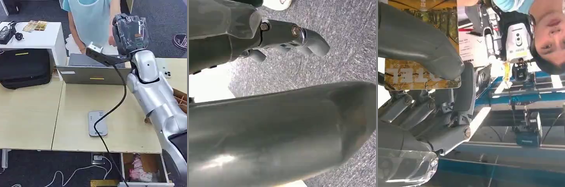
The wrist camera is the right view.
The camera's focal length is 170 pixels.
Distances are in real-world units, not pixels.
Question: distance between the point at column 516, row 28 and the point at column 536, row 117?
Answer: Best guess: 104 cm.

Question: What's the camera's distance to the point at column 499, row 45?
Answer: 196 cm.

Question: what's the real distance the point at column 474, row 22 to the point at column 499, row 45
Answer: It's about 176 cm.

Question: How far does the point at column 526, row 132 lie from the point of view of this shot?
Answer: It's 212 cm away.

